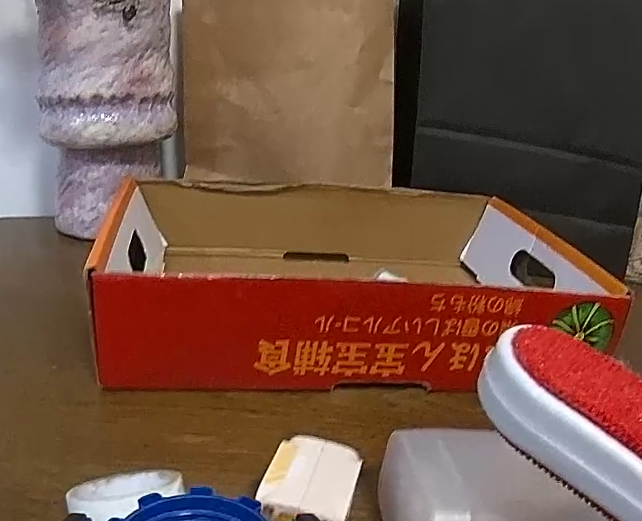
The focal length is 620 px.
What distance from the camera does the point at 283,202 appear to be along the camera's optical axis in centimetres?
53.2

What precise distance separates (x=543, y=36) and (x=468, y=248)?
21.8 cm

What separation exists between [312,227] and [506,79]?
0.761 feet

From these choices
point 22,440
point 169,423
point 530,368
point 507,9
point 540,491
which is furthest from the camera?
point 507,9

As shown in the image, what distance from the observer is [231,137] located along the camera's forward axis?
59.1 cm

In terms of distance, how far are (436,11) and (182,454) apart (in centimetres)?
43.8

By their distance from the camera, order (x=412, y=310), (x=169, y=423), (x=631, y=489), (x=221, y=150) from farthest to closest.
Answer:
1. (x=221, y=150)
2. (x=412, y=310)
3. (x=169, y=423)
4. (x=631, y=489)

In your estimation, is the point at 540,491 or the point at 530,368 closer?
the point at 530,368

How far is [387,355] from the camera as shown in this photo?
1.115 feet

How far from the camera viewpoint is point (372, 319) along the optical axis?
32.9cm

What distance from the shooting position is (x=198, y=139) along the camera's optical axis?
0.60 meters

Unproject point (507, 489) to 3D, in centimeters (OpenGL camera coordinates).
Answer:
(7.5, -8.4, -22.0)

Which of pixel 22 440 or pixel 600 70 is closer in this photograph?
pixel 22 440

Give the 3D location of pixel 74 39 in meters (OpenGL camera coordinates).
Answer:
(-0.200, 0.199, -0.480)

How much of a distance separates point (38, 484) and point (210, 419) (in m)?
0.10

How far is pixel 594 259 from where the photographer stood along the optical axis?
0.60 metres

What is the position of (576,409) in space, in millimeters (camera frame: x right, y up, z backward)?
(79, -41, -173)

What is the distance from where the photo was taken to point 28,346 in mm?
356

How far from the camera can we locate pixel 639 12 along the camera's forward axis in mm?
525

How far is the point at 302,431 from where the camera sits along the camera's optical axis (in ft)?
1.00

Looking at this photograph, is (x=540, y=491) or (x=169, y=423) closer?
(x=540, y=491)

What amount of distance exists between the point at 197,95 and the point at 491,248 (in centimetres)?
31.0

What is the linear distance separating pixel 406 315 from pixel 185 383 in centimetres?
12.5
